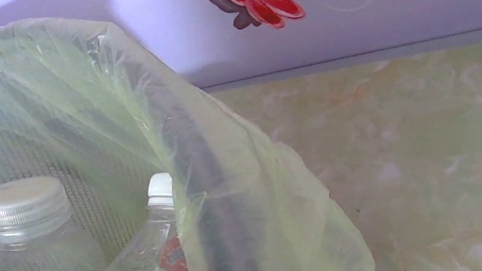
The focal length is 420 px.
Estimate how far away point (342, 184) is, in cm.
37.1
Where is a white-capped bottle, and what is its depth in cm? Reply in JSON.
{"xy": [41, 267], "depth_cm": 20.8}
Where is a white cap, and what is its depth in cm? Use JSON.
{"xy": [20, 210], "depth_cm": 19.8}
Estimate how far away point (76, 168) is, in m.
0.22
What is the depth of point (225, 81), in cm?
49.6
